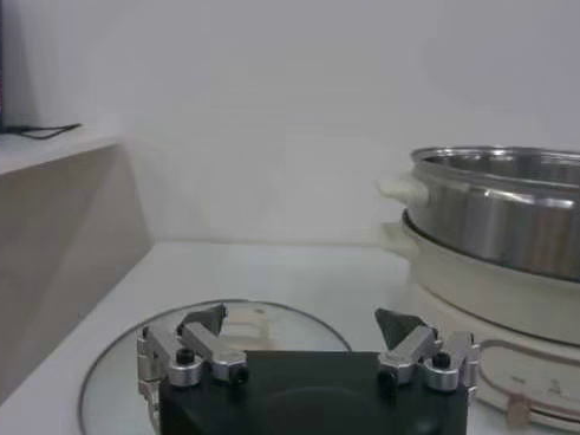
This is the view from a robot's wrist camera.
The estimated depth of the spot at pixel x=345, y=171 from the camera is 29.1 inches.
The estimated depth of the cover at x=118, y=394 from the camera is 14.7 inches.
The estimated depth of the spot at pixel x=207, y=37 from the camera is 27.0 inches.
